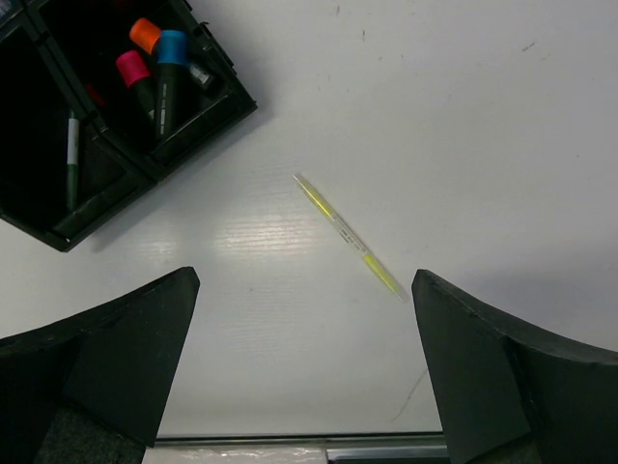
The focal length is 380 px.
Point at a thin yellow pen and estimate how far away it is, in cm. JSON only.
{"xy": [335, 219], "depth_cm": 35.3}
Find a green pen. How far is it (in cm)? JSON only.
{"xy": [73, 166], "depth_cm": 39.3}
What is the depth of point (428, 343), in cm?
13.0
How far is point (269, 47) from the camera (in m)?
0.38
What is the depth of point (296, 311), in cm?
35.7
